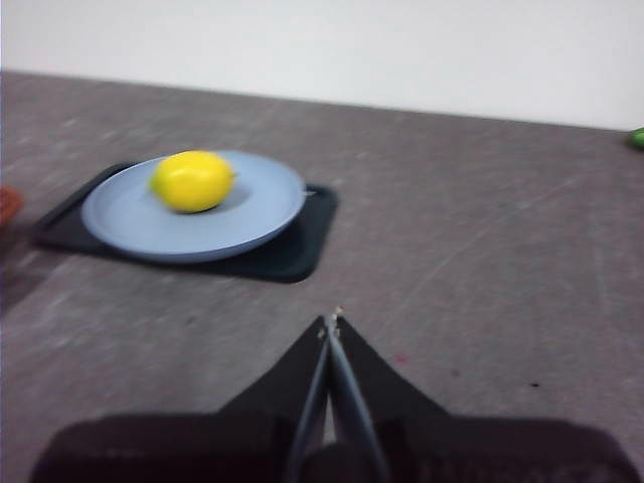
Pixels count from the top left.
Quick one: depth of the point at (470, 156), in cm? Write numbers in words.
sixty centimetres

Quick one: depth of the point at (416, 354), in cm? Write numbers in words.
thirty-two centimetres

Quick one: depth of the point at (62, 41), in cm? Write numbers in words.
seventy-nine centimetres

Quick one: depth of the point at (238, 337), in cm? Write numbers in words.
thirty-three centimetres

